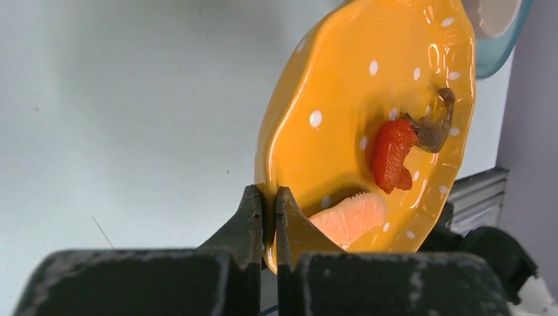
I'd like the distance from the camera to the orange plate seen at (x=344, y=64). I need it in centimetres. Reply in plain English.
Looks like 15.8 cm.

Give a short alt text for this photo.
Robot gripper tilting a polka-dot dish

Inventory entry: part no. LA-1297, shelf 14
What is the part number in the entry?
LA-1297

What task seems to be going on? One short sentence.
A gripper is holding a dish by its rim and tilting it with items on it.

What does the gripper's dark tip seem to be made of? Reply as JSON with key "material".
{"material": "rubber or plastic"}

